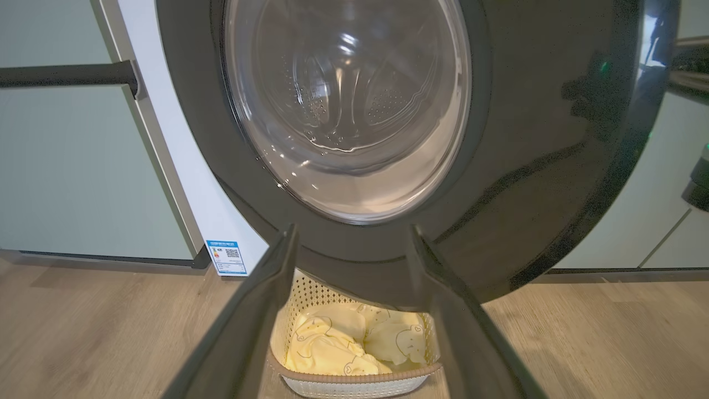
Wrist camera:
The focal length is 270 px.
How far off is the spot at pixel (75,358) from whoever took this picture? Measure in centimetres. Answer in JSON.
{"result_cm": 52.0}
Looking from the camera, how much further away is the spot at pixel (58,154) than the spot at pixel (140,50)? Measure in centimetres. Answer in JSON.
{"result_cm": 9.2}
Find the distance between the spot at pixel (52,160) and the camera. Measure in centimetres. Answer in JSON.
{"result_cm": 45.8}
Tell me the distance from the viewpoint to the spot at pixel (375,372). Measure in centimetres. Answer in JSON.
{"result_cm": 42.5}
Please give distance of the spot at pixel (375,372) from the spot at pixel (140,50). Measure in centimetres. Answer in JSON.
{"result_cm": 58.3}
